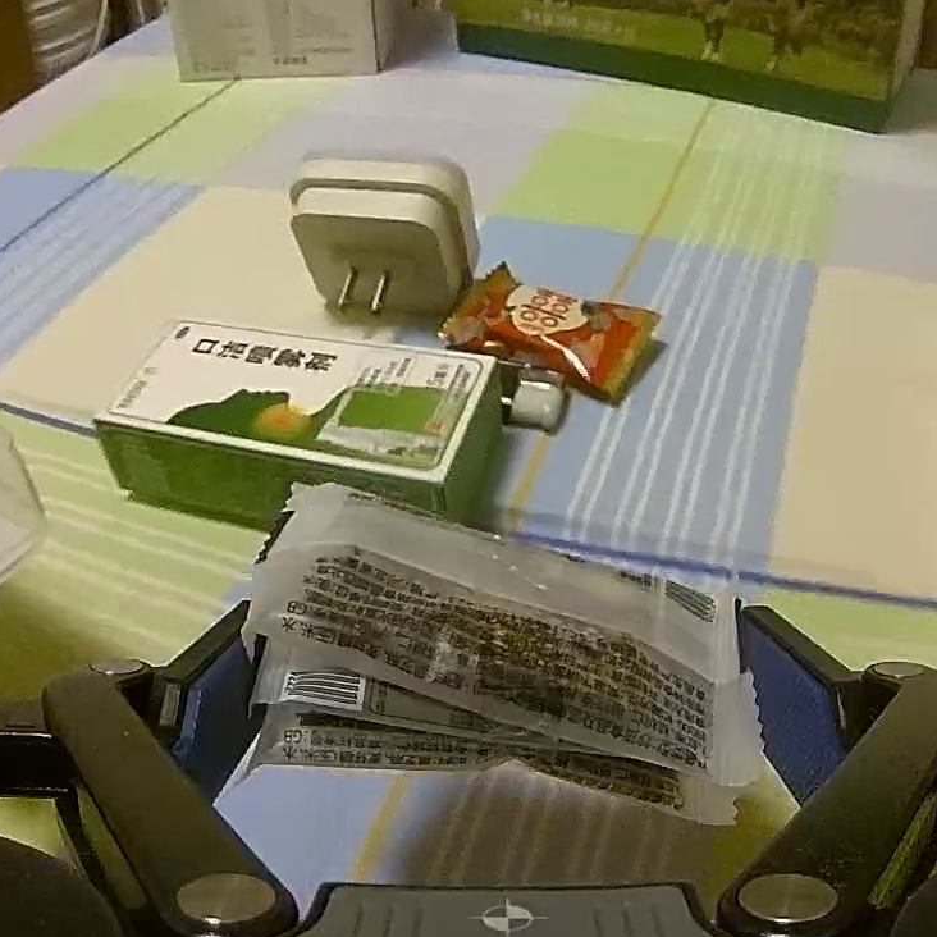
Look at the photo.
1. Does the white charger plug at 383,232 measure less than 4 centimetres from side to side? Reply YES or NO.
NO.
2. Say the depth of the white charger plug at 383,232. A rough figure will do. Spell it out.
Thirty-two centimetres.
